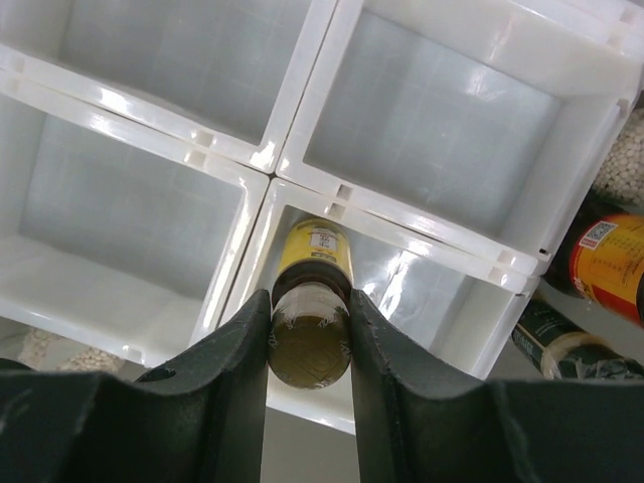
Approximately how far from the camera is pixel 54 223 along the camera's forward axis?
0.268 meters

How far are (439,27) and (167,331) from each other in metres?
0.239

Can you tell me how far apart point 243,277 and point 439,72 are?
0.587 feet

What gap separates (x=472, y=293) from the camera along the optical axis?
0.281 meters

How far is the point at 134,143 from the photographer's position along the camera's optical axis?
0.185 metres

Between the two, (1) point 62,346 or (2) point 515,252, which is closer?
(2) point 515,252

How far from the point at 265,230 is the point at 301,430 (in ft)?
0.639

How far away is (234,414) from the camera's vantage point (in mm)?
73

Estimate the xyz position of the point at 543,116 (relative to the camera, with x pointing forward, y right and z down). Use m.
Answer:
(0.259, 0.147, -0.085)

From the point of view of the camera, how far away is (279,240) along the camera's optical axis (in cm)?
20.9

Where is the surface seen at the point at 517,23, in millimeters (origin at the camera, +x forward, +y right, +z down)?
(190, 95, -108)

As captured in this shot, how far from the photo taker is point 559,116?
9.97 inches

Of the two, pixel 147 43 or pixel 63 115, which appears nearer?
pixel 63 115

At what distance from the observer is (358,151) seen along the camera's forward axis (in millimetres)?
262

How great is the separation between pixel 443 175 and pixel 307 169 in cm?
11.8

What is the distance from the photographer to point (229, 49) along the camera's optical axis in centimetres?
24.6

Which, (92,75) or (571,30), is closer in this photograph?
(571,30)

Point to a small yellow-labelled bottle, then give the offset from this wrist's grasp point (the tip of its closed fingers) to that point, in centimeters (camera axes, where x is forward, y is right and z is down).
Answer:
[312, 253], offset (2.3, 0.0, -1.7)
